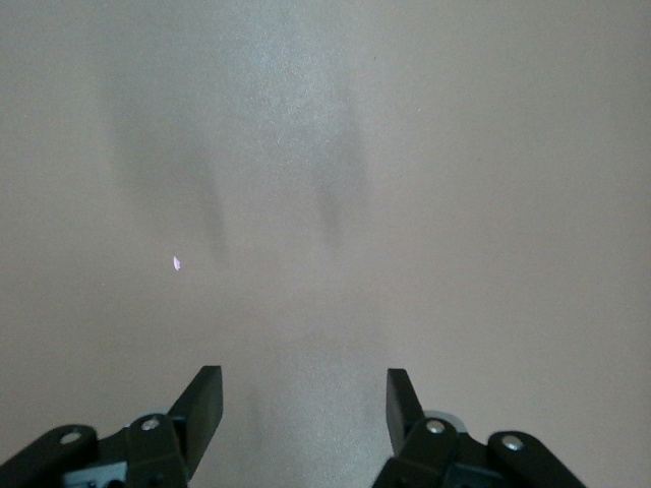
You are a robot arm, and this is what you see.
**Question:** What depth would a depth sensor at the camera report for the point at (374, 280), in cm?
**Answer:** About 25.7 centimeters

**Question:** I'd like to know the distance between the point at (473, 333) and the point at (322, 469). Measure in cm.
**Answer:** About 13.6 centimeters

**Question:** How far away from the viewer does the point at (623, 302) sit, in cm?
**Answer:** About 27.3 centimeters

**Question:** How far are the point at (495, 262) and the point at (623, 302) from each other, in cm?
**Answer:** About 9.8 centimeters

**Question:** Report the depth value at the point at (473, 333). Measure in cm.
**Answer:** About 26.5 centimeters

